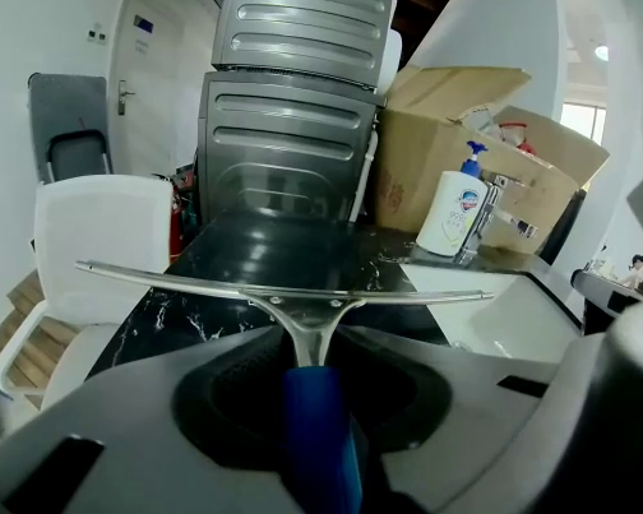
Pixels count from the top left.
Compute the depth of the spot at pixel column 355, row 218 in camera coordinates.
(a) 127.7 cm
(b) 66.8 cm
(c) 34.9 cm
b
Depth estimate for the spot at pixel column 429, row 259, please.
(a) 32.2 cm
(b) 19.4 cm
a
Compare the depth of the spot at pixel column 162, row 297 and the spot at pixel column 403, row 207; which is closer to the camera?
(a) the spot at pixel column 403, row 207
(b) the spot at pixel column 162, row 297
b
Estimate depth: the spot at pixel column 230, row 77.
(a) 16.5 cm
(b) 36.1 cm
b
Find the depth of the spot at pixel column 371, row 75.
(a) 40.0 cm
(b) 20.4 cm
a
